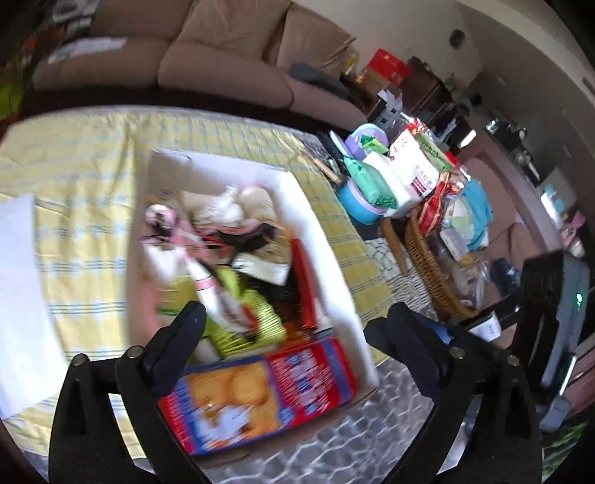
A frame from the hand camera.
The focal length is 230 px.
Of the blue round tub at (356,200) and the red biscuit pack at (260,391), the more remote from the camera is the blue round tub.
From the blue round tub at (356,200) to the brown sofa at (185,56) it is 93.1 cm.
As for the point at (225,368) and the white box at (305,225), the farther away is the white box at (305,225).
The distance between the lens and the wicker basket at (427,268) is 42.5 cm.
